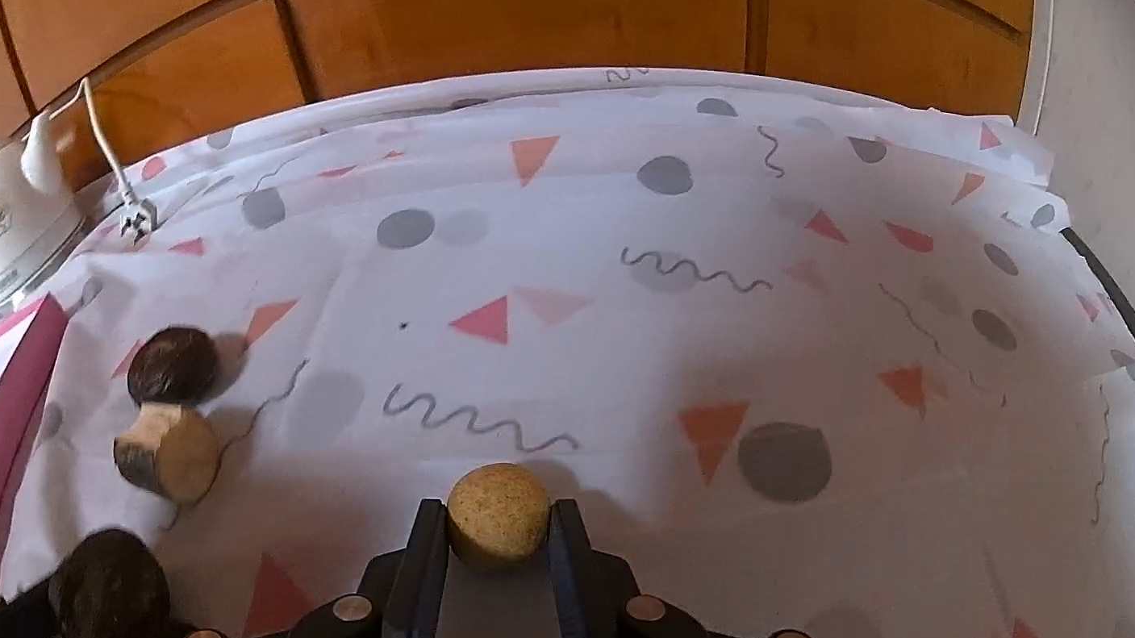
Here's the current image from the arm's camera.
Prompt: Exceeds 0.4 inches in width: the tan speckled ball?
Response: yes

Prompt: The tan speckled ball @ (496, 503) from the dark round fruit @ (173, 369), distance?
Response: 5.6 inches

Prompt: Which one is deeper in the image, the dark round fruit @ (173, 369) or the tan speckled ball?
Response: the dark round fruit

